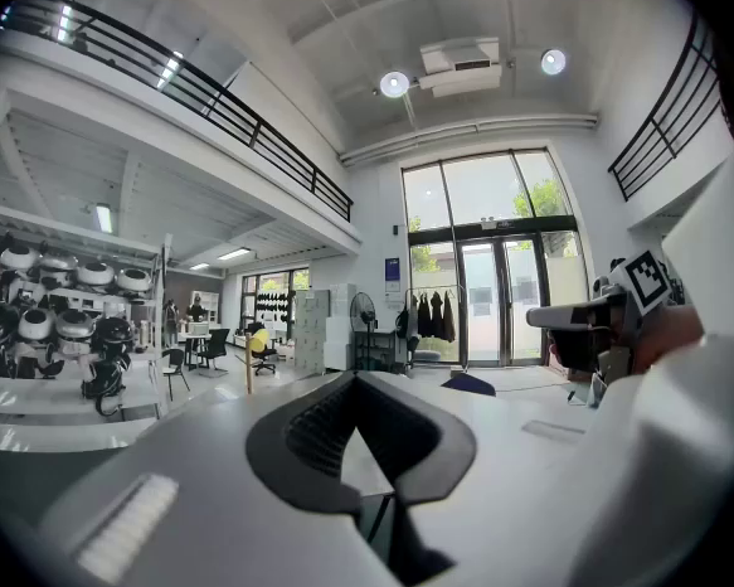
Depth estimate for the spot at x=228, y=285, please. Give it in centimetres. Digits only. 547.8
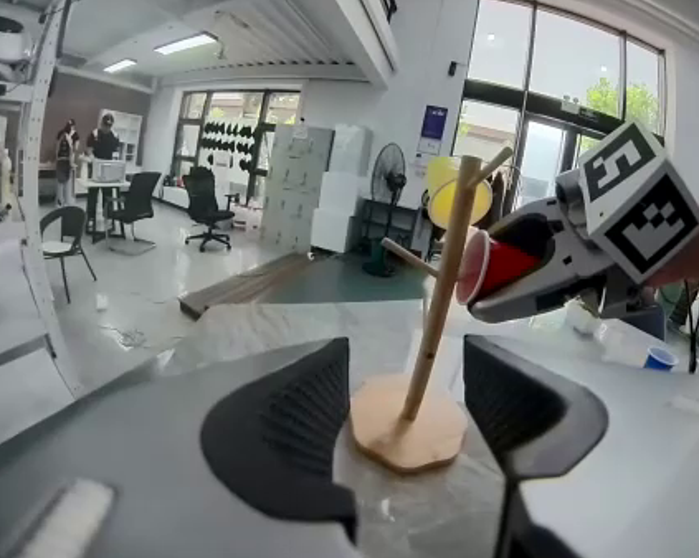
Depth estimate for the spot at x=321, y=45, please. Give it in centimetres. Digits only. 234.1
